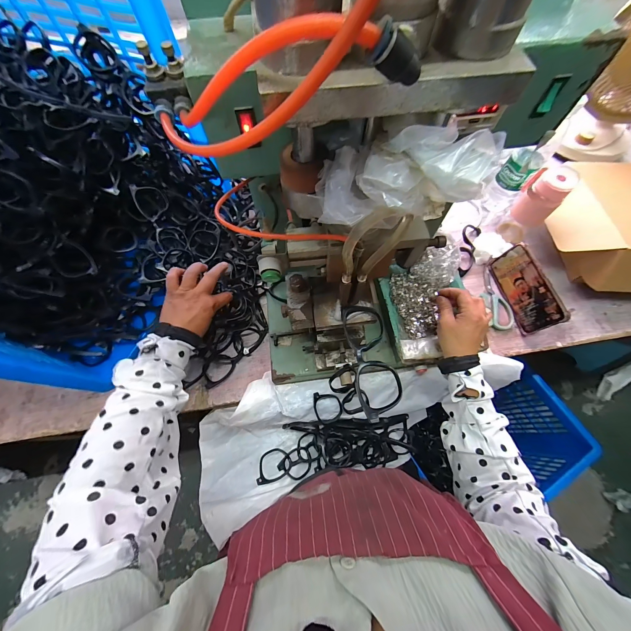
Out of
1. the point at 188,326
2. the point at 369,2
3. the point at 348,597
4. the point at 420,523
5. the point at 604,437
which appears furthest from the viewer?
the point at 604,437

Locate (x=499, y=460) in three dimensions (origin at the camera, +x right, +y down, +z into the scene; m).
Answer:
(0.237, 0.187, 0.342)

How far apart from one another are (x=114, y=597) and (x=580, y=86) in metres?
0.534

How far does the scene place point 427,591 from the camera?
202 millimetres

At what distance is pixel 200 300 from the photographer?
395 mm

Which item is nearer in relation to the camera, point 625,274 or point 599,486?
point 625,274

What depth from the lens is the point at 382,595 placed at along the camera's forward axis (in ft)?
0.653

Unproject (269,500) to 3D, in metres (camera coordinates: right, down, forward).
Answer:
(-0.073, 0.292, 0.419)

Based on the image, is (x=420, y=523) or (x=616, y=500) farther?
(x=616, y=500)

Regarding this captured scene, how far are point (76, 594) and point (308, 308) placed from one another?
30.0cm

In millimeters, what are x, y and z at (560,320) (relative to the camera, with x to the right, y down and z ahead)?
(427, 9, 464)

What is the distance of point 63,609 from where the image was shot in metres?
0.182

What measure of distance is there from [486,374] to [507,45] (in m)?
0.520

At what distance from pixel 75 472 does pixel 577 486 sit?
1.589 meters

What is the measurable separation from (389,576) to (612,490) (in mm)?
1445

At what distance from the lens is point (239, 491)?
1.547ft

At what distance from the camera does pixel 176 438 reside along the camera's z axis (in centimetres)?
37.1

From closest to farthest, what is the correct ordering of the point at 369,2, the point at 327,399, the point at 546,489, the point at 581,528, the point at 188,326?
1. the point at 369,2
2. the point at 188,326
3. the point at 327,399
4. the point at 546,489
5. the point at 581,528

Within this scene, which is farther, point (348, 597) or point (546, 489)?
point (546, 489)

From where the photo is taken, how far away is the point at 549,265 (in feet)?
1.963

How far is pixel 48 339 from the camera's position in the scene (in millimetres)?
453

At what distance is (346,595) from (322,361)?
0.890 feet

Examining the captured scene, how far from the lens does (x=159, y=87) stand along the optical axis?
18.9 cm
